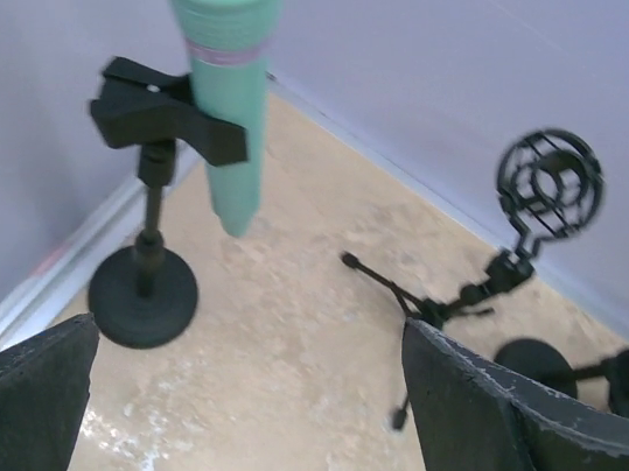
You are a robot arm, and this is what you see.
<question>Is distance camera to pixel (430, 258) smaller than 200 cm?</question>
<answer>yes</answer>
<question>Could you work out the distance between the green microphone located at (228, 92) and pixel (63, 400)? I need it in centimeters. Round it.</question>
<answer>Approximately 14 cm.</answer>
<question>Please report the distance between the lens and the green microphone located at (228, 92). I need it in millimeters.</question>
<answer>Roughly 211 mm.</answer>
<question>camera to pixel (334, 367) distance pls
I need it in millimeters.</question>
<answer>539 mm from the camera.</answer>
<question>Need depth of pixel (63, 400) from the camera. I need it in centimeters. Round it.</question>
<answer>12 cm, roughly.</answer>
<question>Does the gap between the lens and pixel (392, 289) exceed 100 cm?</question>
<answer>no</answer>
